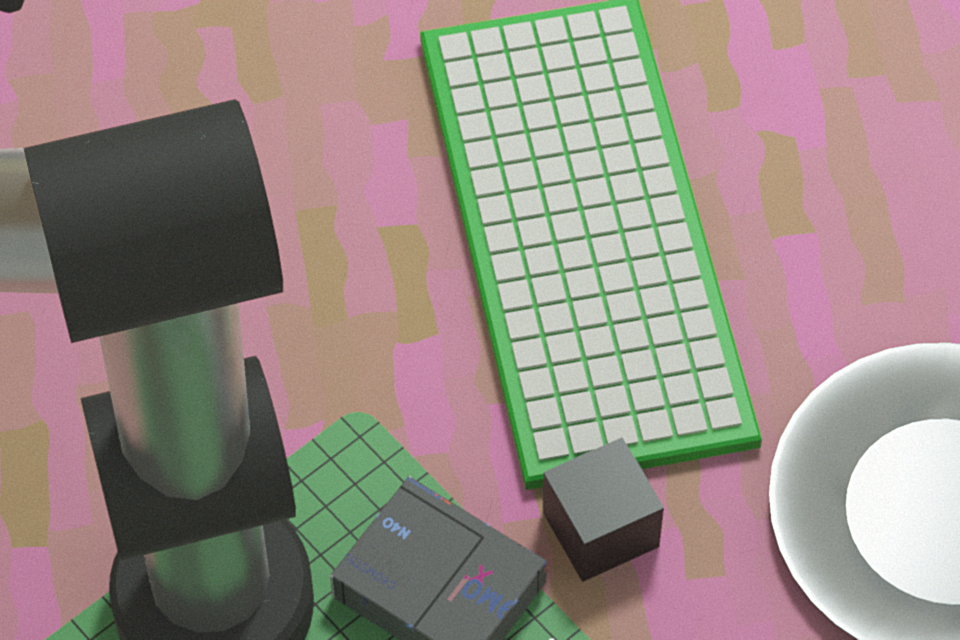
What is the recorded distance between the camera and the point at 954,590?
1.63 meters

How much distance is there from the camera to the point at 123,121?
178.6 cm

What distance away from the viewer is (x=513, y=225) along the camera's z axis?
5.687 feet

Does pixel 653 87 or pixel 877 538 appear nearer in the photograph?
pixel 877 538

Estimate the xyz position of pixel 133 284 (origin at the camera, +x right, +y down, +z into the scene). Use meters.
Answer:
(-0.134, -0.014, 1.201)

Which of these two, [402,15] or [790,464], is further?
[402,15]

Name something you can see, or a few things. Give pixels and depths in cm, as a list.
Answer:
- cube (602, 509): 160.7 cm

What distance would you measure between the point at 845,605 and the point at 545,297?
24.1cm

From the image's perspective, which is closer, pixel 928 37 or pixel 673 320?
pixel 673 320

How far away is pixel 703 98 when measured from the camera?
1.79 meters

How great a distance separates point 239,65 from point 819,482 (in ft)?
1.40

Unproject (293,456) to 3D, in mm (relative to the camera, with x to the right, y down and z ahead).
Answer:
(-101, 74, 1675)

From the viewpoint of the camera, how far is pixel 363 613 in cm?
162.2

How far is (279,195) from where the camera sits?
176.0cm

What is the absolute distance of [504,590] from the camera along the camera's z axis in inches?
63.16

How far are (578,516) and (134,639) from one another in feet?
0.78

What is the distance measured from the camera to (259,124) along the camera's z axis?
1.78 meters

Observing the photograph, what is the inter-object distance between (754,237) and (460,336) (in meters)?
0.18
